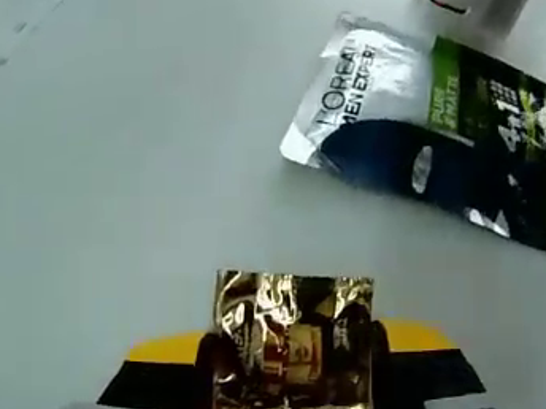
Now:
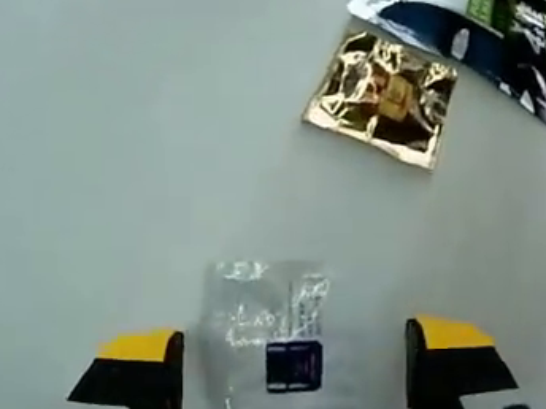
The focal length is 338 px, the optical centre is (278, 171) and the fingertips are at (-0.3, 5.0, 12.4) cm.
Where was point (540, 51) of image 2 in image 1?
[516, 147]
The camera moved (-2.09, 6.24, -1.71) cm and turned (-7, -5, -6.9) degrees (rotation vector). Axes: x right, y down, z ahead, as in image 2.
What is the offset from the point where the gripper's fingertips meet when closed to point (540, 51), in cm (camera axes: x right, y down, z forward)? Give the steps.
In image 1: (516, 147)
Lens distortion: too large to triangulate
Estimated depth ≈ 15.6 cm
Right of the camera ≈ 16.7 cm
Down from the camera ≈ -7.6 cm
From the fingertips = (right, down, depth) − fingertips = (16.7, -7.6, 15.6) − (-0.3, 5.0, 12.4) = (17.0, -12.6, 3.2) cm
Between the fingers? no
